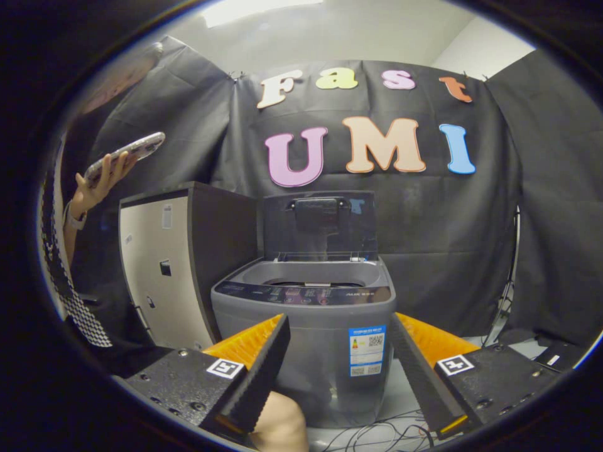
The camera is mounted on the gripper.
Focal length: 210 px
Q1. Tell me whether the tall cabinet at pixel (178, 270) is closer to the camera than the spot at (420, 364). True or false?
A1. False.

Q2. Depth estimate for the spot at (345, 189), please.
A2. 0.798 meters, roughly.

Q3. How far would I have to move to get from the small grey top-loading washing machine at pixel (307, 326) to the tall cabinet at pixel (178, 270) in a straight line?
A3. 0.290 meters

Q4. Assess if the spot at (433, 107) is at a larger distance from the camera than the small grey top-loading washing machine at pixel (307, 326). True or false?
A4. True.

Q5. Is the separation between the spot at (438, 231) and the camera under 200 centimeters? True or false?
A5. True.

